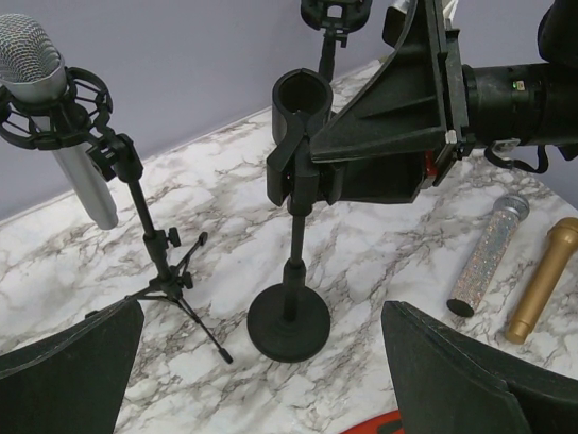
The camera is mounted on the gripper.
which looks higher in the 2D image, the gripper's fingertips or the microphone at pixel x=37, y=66 The microphone at pixel x=37, y=66.
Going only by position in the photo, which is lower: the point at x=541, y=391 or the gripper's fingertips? The point at x=541, y=391.
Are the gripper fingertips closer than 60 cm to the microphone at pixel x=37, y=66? Yes.
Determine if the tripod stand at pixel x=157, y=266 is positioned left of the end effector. Yes.
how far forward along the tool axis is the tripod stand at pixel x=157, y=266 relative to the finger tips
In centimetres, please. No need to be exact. 21
